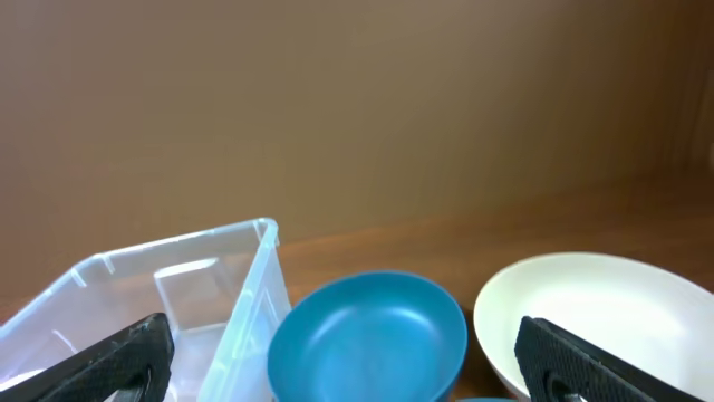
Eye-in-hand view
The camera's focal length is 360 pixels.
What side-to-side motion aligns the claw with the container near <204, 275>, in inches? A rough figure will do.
left: 8 inches

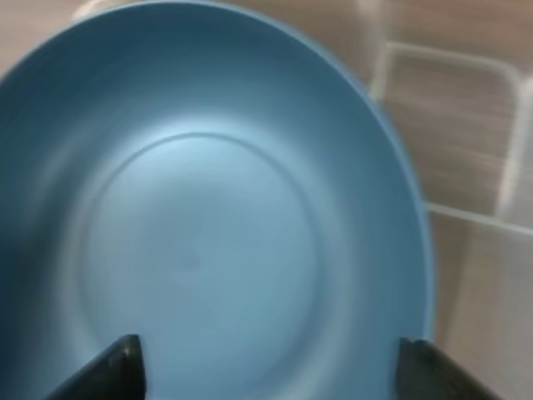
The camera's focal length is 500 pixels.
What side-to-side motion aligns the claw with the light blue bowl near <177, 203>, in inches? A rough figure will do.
left: 2 inches

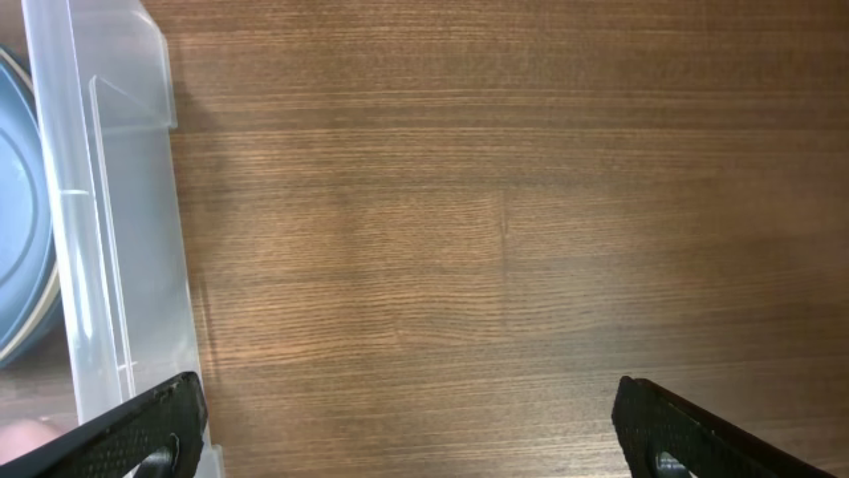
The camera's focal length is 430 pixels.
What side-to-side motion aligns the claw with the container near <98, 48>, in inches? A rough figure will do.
left: 5 inches

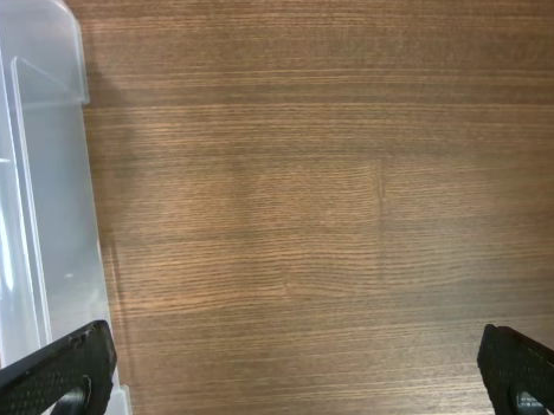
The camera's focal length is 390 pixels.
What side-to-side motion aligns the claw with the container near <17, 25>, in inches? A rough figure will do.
left: 5 inches

